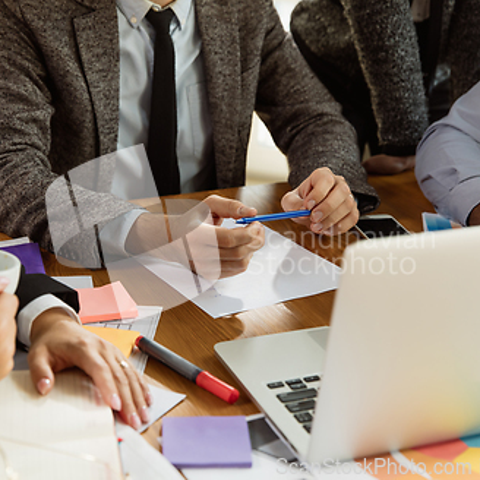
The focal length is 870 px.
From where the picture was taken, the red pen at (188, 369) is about 92 cm away.
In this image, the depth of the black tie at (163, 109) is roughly 155 cm.
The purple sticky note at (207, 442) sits 82 cm from the camera.
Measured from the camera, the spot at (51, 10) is 141 cm away.
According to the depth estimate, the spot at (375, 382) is 75 cm from the camera.
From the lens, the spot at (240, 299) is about 111 cm away.
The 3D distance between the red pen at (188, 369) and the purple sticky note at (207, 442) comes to 12 cm.
